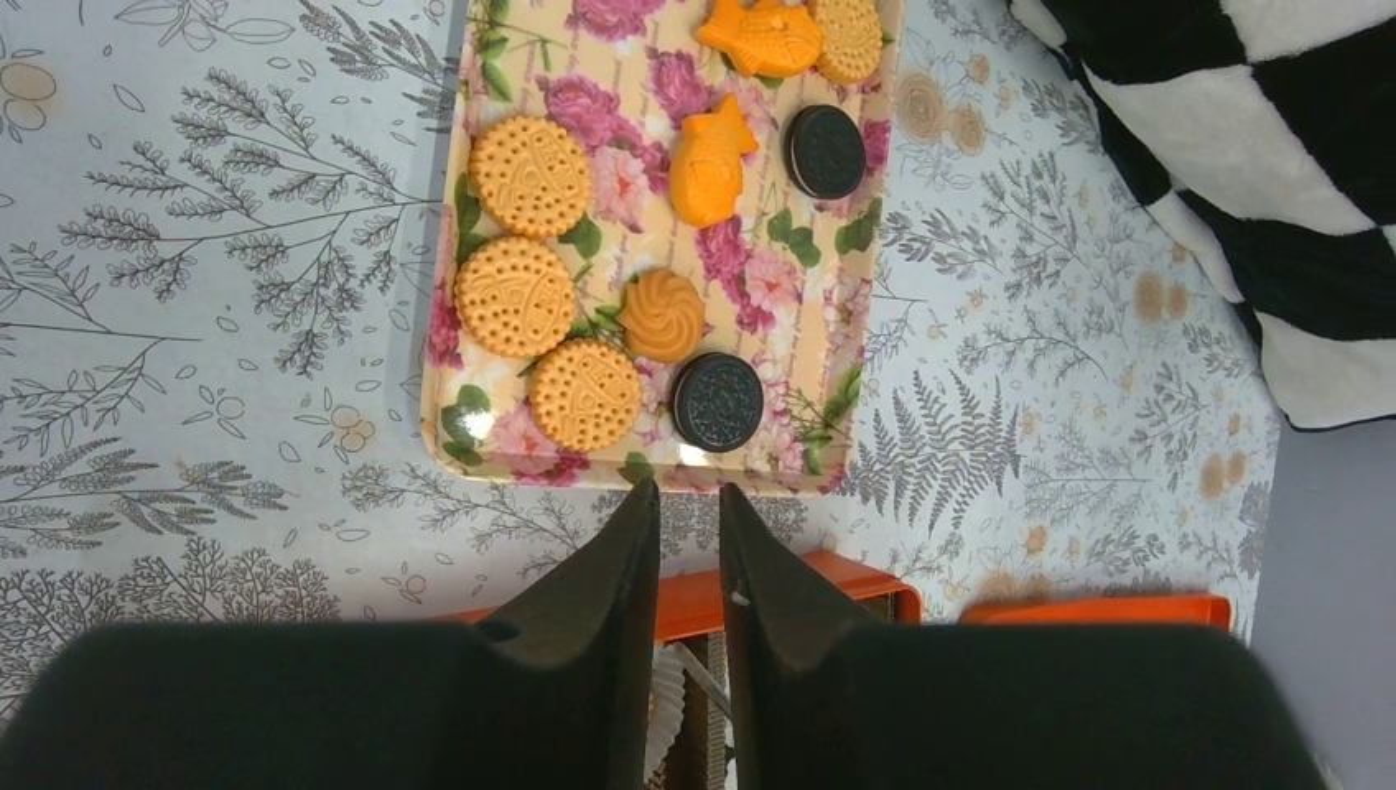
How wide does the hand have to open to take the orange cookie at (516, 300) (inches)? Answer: 1.8 in
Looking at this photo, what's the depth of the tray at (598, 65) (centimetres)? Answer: Maybe 30.1 cm.
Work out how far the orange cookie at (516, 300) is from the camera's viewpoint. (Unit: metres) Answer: That's 0.280 m.
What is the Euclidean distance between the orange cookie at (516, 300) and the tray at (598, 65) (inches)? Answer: It comes to 4.3 in.
